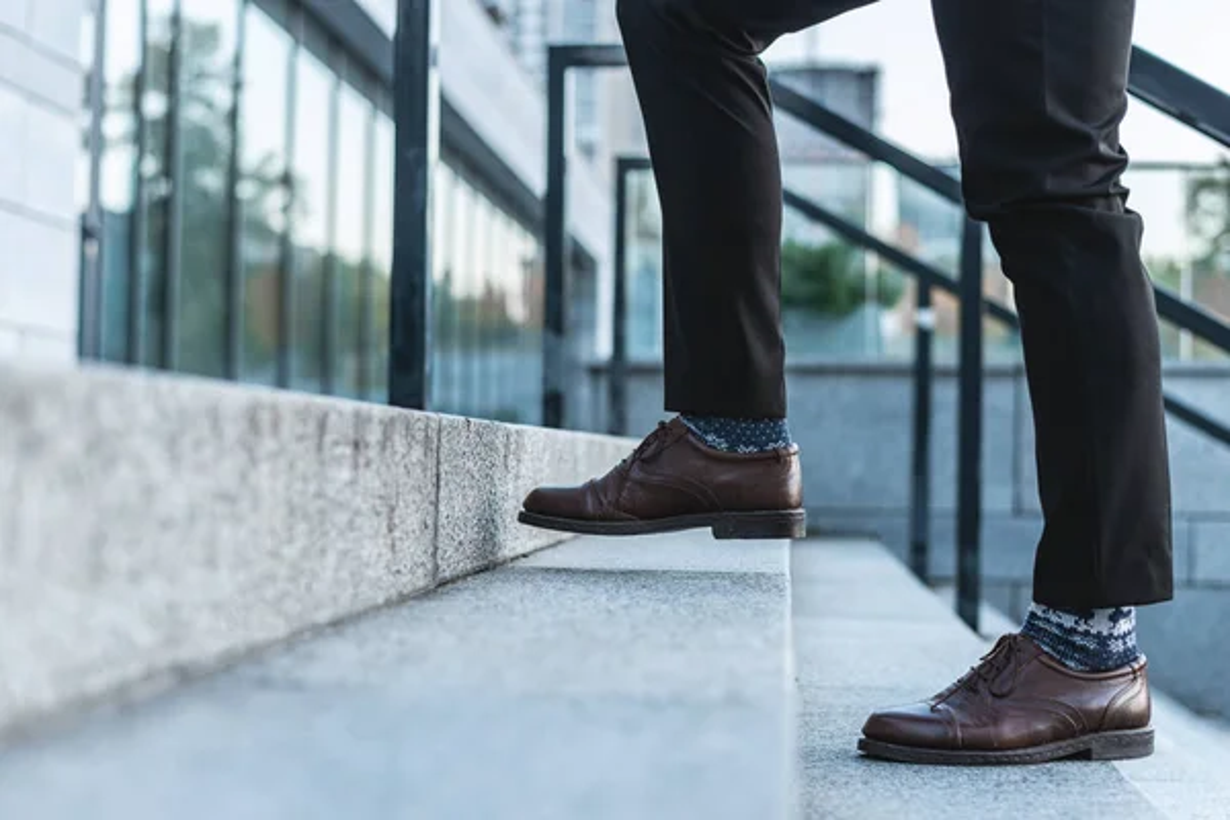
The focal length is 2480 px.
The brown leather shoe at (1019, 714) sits 264.5 cm from the camera.
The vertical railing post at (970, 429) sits 441.9 cm from the camera.
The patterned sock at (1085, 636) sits 266.7 cm from the camera.
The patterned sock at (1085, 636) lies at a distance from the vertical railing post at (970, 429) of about 176.9 cm.
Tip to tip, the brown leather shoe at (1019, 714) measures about 30.9 cm.
